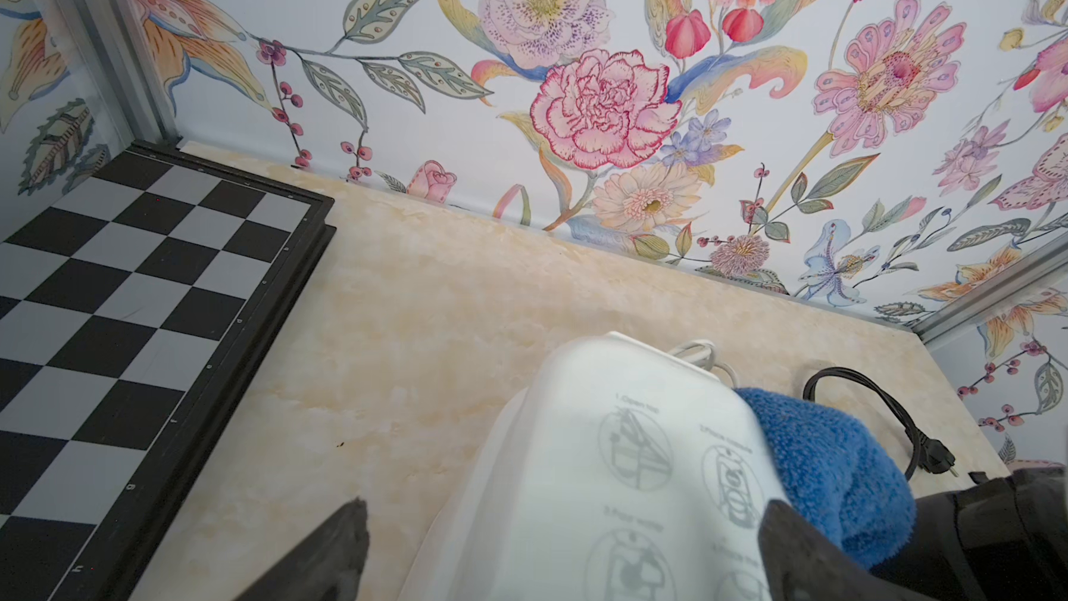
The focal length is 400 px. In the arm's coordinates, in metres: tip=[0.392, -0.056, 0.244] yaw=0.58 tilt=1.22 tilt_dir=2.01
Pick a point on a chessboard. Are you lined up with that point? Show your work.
Chessboard: pixel (136, 333)
Where the gripper would land if lowered vertically: (566, 525)
Error right in the picture ~ -0.222 m
Error up in the picture ~ 0.131 m
Picture right, in the arm's axes = (cos(yaw), sin(yaw)) = (cos(0.58), sin(0.58)) = (0.836, 0.548)
Picture up, in the arm's axes = (-sin(yaw), cos(yaw)) = (-0.548, 0.836)
Move = error right * picture right + error up * picture up = -0.222 * (0.836, 0.548) + 0.131 * (-0.548, 0.836) = (-0.257, -0.012) m
New position = tip + move = (0.392, -0.056) + (-0.257, -0.012) = (0.135, -0.068) m
Distance to move = sqrt((-0.257)**2 + (-0.012)**2) = 0.257 m
Lined up (within 0.02 m)? 0.257 >= 0.02, so no
